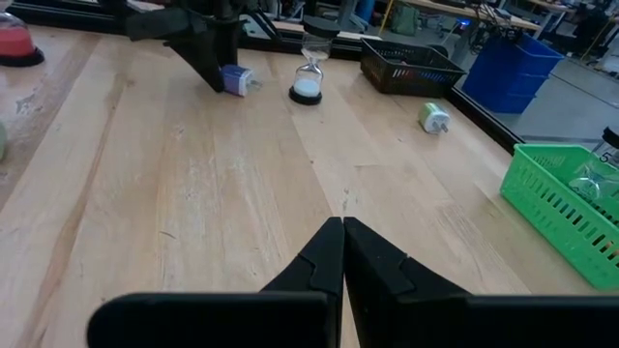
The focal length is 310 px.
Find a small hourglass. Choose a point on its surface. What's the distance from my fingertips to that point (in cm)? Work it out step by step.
Where the fingertips would meet: at (341, 229), depth ≈ 10.9 cm
Small hourglass: at (321, 29), depth ≈ 36.3 cm
Forward = object depth - fingertip depth = 36.3 - 10.9 = 25.4 cm
Right of the fingertips ≈ 0.2 cm
Down from the fingertips ≈ -18.9 cm
Distance = sqrt(forward^2 + right^2 + down^2) = sqrt(25.4^2 + 0.2^2 + (-18.9)^2) = 31.7 cm
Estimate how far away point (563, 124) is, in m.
2.995
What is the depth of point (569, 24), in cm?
440.6
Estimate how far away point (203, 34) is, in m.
0.329
